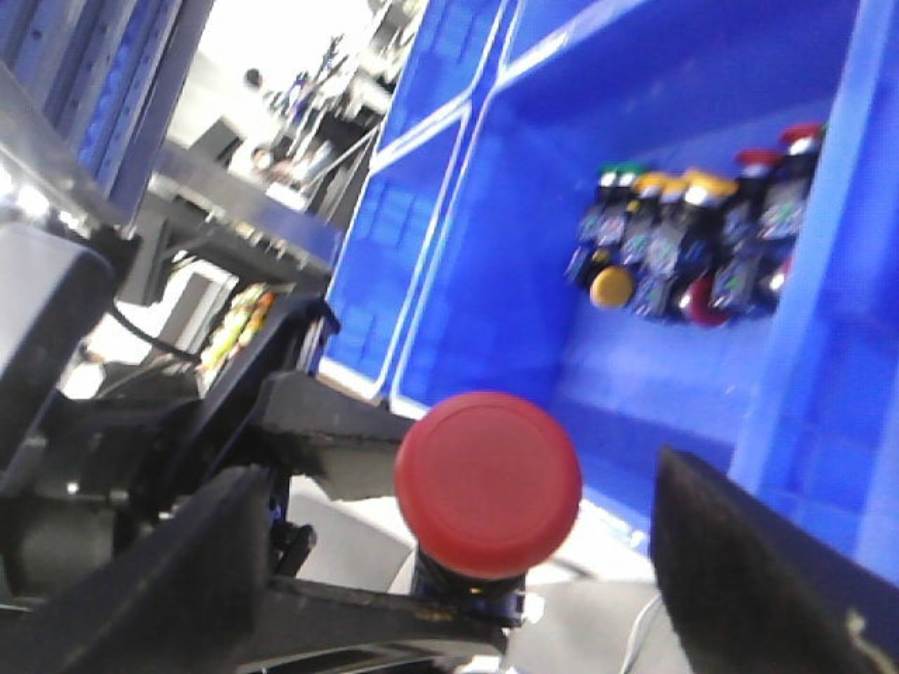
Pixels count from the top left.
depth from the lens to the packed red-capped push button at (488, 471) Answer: about 0.131m
